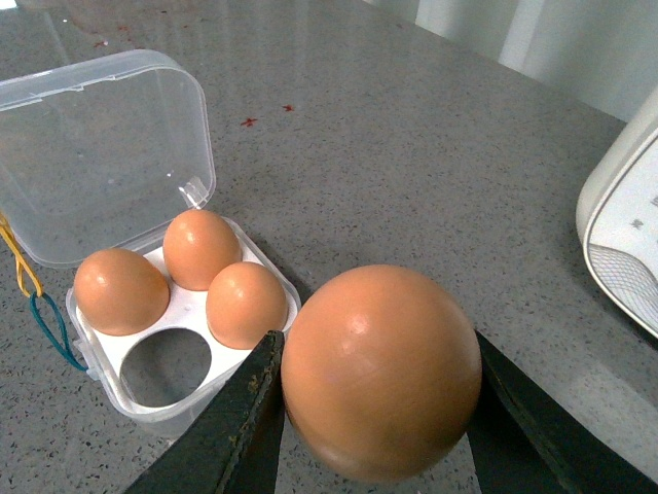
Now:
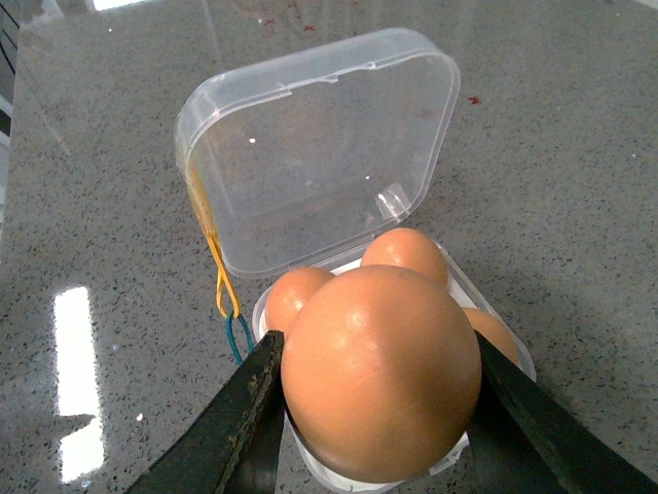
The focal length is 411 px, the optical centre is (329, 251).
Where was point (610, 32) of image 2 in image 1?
[397, 50]
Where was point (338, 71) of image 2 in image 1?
[84, 82]
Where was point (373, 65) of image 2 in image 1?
[113, 77]
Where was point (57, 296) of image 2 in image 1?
out of view
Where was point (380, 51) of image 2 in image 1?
[122, 67]
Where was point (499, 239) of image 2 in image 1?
[301, 217]
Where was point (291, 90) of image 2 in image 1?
[42, 98]
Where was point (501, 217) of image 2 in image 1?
[304, 200]
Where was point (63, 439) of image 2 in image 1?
out of view
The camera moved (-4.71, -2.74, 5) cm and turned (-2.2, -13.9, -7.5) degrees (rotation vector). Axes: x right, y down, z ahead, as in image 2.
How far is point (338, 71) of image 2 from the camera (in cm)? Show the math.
Match in image 1: (84, 82)
Lens distortion: small
Without the rotation = (84, 82) rotated by (2.2, 13.9, 7.5) degrees = (223, 59)
Disparity in x = 223 - 338 = -115 px
Pixels from centre = 223 - 329 = -106 px
Depth = (focal length * move right - pixels from centre * move ahead) / disparity = (411 * (-4.71) - (-106) * 5) / (-115) = (-1935.81 - (-530)) / (-115) = -1405.81 / (-115) = 12.2 cm
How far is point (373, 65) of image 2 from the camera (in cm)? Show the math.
Match in image 1: (113, 77)
Lens distortion: small
Without the rotation = (113, 77) rotated by (2.2, 13.9, 7.5) degrees = (248, 55)
Disparity in x = 248 - 373 = -125 px
Pixels from centre = 248 - 329 = -81 px
Depth = (focal length * move right - pixels from centre * move ahead) / disparity = (411 * (-4.71) - (-81) * 5) / (-125) = (-1935.81 - (-405)) / (-125) = -1530.81 / (-125) = 12.2 cm
